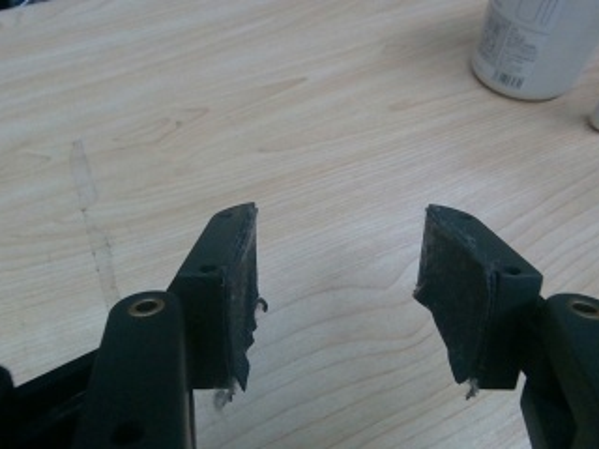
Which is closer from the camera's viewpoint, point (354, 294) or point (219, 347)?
point (219, 347)

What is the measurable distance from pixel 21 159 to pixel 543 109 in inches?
12.85

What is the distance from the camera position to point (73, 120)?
0.258m

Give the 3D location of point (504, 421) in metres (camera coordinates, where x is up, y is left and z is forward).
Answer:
(-0.078, -0.081, 0.158)

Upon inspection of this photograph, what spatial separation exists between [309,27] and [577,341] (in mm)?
312

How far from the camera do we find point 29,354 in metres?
0.175

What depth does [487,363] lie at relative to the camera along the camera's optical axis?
7.9 cm

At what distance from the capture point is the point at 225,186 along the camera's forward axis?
0.746 ft

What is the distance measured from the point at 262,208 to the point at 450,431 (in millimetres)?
134

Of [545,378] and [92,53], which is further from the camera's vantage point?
[92,53]

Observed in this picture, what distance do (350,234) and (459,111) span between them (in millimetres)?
122

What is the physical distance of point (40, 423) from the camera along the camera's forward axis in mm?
60

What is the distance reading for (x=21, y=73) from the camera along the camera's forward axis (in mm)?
286

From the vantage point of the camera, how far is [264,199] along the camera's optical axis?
0.728 ft

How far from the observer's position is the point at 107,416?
1.96 inches

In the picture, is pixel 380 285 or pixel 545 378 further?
pixel 380 285

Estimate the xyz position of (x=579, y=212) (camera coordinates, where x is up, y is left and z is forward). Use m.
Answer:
(0.006, -0.150, 0.214)
